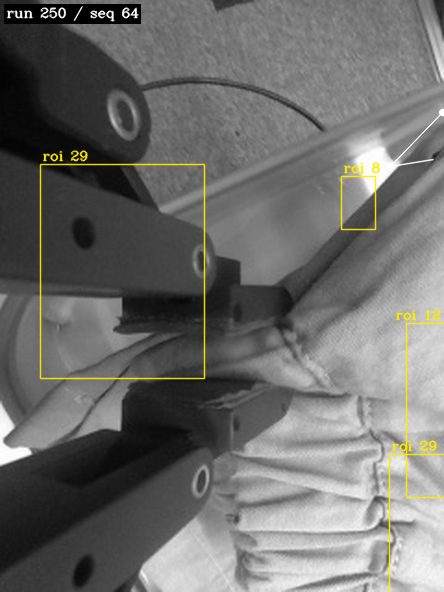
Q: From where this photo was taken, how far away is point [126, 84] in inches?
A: 2.5 inches.
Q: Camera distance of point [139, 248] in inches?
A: 2.4 inches.
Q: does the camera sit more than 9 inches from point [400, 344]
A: No.
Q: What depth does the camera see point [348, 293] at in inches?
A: 4.0 inches.
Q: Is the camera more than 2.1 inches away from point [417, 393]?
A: Yes.
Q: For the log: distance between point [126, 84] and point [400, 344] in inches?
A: 3.3 inches.
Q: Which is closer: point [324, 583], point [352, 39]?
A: Point [324, 583].
